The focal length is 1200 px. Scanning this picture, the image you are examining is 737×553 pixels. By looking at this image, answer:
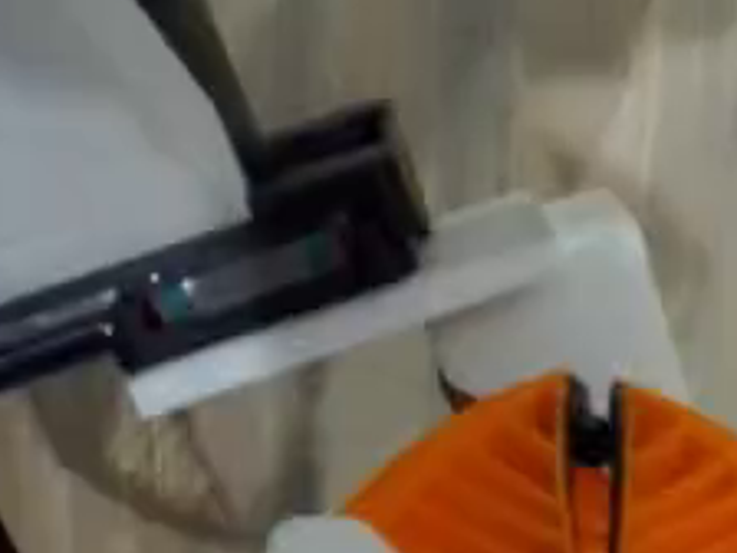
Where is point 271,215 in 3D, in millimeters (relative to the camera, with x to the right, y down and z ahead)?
(-14, -9, 190)

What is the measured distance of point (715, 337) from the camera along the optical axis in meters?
0.391

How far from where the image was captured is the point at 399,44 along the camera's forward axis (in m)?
0.374

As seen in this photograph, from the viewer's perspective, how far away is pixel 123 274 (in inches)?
7.51

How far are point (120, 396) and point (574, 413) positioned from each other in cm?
24.7

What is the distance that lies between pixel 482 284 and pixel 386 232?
0.69 inches

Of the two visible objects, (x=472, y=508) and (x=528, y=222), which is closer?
(x=472, y=508)

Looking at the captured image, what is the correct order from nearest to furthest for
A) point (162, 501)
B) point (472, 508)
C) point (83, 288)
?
point (472, 508)
point (83, 288)
point (162, 501)

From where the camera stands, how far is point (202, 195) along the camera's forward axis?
0.181 m

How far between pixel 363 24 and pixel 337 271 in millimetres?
196

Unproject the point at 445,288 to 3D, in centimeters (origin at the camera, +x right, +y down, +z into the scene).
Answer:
(1.3, 0.2, 19.4)

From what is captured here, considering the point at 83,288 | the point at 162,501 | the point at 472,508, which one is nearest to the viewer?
the point at 472,508

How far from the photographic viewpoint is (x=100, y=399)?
0.404 m

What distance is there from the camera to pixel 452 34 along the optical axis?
37.2 centimetres

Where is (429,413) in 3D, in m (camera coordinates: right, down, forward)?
(0.020, 0.046, 0.401)

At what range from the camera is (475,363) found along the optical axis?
208 mm

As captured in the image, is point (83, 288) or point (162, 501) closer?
point (83, 288)

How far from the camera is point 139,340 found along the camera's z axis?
0.196m

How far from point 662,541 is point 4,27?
10.1 centimetres

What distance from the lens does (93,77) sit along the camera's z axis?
148mm

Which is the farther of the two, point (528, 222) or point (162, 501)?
point (162, 501)

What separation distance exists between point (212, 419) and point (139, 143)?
0.250m

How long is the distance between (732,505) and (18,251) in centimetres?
10.5
